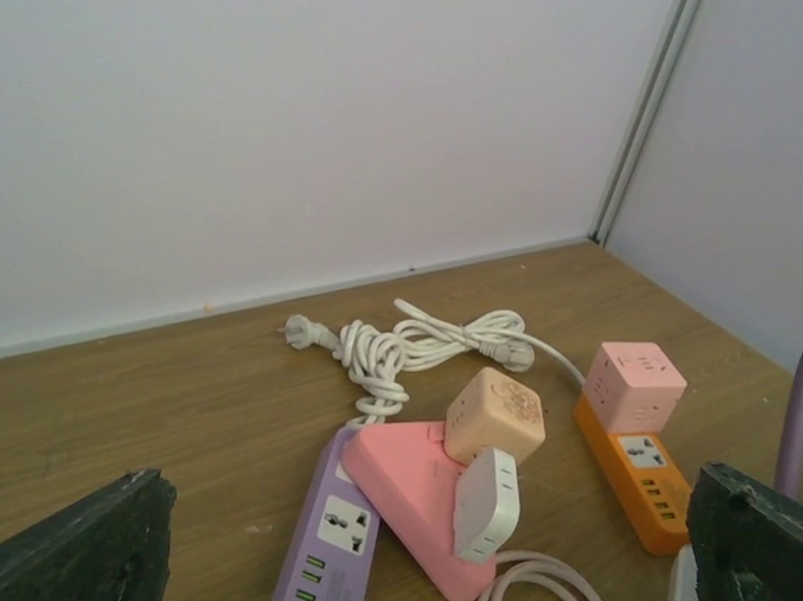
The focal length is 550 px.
The span of the pink socket block near <635, 386> from edge to edge is 88 mm.
Measured from the camera, the purple power strip near <322, 583> is 330 mm away.
